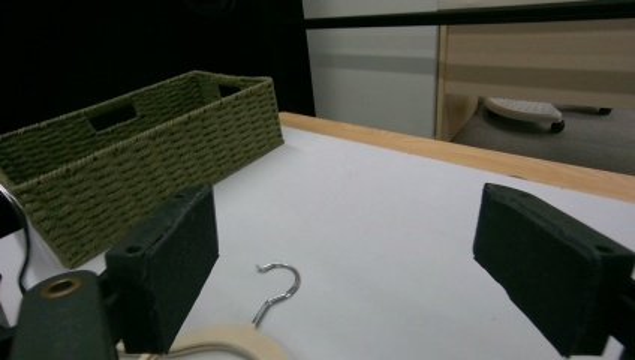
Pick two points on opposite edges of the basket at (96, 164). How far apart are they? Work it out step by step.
Actual size ≈ 36.1 cm
Edge pixels: (23, 206), (277, 120)
Apparent size = √((277 - 23)² + (206 - 120)²) = 268 px
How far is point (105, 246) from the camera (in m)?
0.414
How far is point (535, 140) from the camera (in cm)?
157.7
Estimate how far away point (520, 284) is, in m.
0.083
